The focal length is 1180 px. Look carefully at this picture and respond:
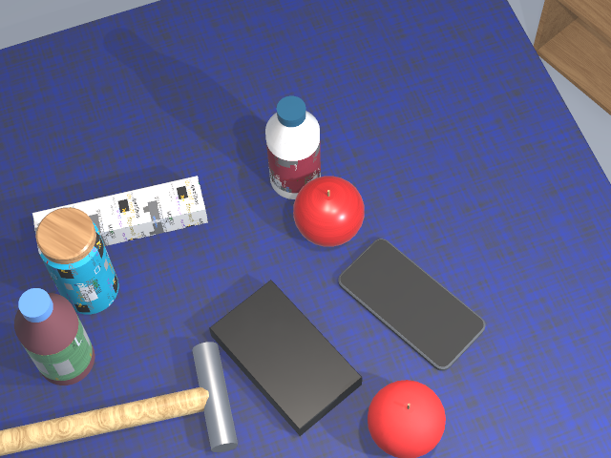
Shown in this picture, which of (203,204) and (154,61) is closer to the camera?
(203,204)

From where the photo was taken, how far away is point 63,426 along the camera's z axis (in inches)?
46.66

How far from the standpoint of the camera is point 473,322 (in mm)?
1244

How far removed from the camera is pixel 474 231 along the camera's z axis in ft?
4.27

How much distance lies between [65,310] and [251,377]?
203mm

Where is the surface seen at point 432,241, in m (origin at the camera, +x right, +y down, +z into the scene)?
(0.140, 0.014, 1.297)

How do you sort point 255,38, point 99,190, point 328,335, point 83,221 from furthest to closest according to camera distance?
point 255,38 > point 99,190 > point 328,335 > point 83,221

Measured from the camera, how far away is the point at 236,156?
4.434 ft

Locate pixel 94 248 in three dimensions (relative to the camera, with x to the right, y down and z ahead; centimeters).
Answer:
(-20.8, 1.9, 116.7)

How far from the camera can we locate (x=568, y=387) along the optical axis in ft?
4.00

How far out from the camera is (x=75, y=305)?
1243mm

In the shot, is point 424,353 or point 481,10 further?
point 481,10

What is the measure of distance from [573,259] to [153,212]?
459 mm

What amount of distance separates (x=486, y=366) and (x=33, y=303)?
465 mm

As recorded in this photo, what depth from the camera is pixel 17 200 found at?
4.370ft

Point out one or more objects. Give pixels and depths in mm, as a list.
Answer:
- box [285, 357]: 1215 mm

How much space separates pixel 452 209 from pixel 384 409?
0.28 meters

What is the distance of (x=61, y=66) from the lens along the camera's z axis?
1413 millimetres
